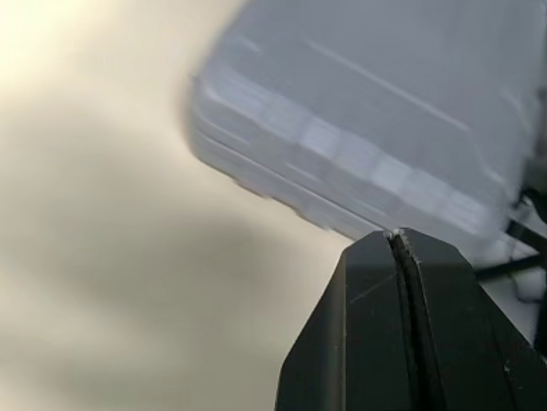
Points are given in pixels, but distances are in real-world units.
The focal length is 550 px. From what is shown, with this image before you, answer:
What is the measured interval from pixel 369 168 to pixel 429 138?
0.079ft

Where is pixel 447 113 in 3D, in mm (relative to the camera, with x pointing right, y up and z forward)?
(59, 32, 183)

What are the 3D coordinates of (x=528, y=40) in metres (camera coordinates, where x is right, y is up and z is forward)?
(0.106, 0.069, 0.219)

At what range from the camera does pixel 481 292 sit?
0.226 ft

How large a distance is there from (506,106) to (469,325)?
15.2 centimetres

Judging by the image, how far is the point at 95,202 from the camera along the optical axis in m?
0.18

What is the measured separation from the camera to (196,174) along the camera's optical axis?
0.645ft

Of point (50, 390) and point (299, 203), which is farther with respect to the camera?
point (299, 203)

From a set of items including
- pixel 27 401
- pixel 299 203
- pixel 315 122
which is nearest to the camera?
pixel 27 401

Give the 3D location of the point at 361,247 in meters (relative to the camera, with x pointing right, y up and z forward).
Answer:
(0.014, -0.006, 0.084)

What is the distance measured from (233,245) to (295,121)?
0.153ft

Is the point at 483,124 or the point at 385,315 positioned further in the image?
the point at 483,124

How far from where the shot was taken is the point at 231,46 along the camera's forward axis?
0.17m

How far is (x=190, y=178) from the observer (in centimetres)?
19.5

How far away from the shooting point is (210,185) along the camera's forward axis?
0.643ft

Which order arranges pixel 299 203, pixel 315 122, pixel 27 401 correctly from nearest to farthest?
pixel 27 401 → pixel 315 122 → pixel 299 203

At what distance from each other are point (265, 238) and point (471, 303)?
0.421ft

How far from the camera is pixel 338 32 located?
0.613ft

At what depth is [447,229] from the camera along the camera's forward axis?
0.17m

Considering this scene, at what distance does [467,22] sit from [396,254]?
0.17m

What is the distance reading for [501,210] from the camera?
0.567 feet

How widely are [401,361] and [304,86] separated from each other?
0.12 meters

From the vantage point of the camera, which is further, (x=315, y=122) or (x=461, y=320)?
(x=315, y=122)
